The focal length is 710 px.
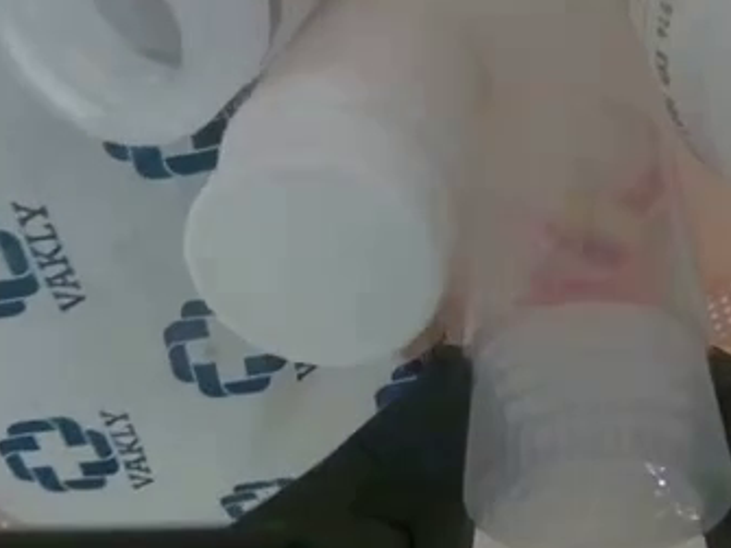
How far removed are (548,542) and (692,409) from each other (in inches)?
0.95

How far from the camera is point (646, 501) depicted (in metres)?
0.08

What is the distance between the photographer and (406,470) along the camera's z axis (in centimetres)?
6.8

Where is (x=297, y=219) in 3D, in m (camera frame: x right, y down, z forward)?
(-0.007, -0.006, 0.077)

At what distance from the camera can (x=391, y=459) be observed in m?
0.07

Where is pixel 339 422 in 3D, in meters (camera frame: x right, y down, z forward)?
(-0.005, 0.030, 0.150)

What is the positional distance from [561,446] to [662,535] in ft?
0.06

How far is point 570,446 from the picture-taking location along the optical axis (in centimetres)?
7.9

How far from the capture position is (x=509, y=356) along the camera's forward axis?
90mm

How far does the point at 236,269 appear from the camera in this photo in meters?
0.08

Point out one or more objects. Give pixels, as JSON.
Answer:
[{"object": "small clear vial", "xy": [588, 433]}, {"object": "white-capped bottle", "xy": [317, 245]}]

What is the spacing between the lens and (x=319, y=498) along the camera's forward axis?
6.4cm

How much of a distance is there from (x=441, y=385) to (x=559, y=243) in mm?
28

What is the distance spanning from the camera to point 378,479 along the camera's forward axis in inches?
2.61

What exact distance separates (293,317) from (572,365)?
34 millimetres
